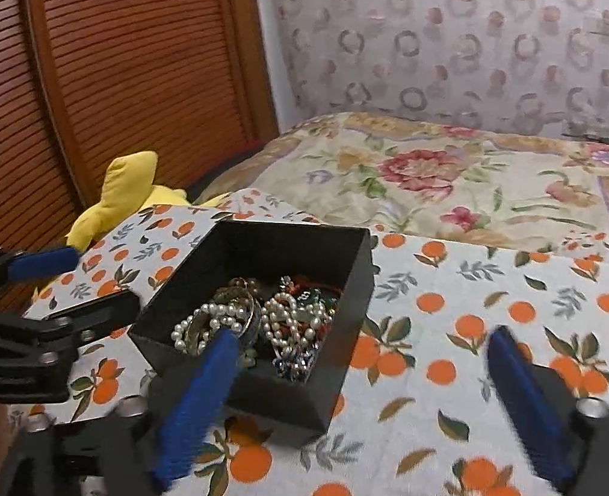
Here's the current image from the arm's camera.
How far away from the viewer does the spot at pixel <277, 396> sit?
183mm
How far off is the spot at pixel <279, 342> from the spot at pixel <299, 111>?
2252mm
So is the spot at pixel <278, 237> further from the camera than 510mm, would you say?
no
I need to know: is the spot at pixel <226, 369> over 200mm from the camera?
no
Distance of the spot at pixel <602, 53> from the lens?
1194mm
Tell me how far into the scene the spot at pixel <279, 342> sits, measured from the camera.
240mm
